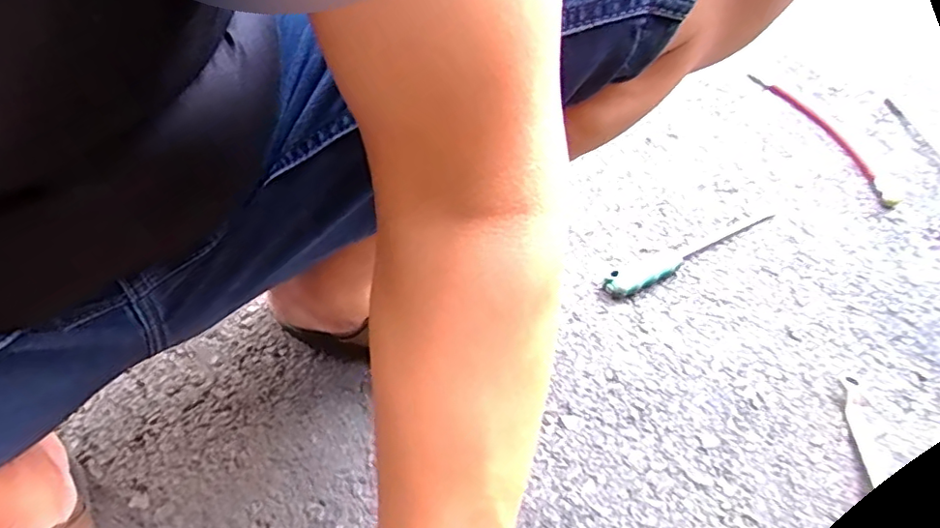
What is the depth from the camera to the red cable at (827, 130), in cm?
82.5
